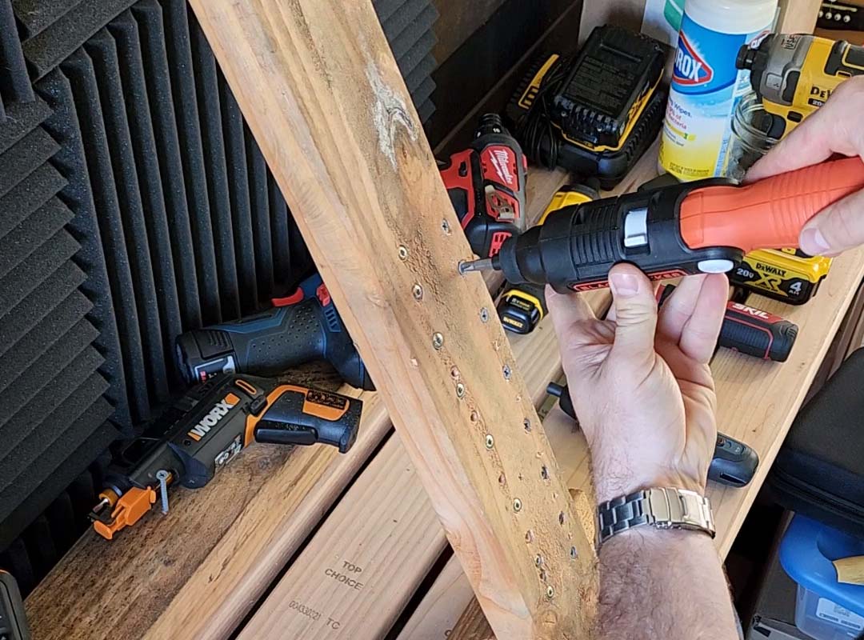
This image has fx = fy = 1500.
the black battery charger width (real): 0.4 feet
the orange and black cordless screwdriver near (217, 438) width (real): 0.2 feet
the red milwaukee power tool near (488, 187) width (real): 0.2 feet
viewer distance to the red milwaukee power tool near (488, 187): 4.3 feet
